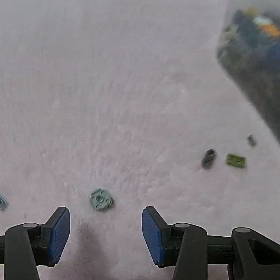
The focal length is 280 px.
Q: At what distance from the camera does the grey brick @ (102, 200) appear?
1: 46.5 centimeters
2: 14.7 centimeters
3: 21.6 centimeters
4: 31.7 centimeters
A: 3: 21.6 centimeters
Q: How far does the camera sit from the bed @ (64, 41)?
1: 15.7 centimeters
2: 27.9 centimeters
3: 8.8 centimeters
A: 2: 27.9 centimeters
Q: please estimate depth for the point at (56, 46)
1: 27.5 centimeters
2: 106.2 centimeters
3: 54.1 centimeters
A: 1: 27.5 centimeters
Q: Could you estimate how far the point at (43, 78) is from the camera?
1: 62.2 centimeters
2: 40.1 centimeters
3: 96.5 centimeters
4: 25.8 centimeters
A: 4: 25.8 centimeters
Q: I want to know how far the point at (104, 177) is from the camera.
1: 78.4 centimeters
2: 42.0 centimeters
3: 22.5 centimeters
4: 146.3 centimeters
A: 3: 22.5 centimeters
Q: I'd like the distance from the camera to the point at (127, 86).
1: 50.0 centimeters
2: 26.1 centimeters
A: 2: 26.1 centimeters
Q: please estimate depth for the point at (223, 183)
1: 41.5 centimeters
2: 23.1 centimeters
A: 2: 23.1 centimeters
